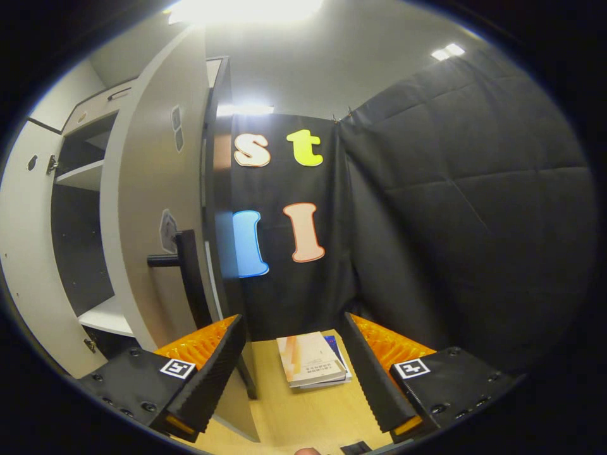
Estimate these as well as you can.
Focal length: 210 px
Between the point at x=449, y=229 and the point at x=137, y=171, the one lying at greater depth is the point at x=449, y=229.
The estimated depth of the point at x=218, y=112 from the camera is 0.32 m.
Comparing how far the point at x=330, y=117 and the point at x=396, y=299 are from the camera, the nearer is the point at x=396, y=299.
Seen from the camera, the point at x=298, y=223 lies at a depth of 0.92 m.
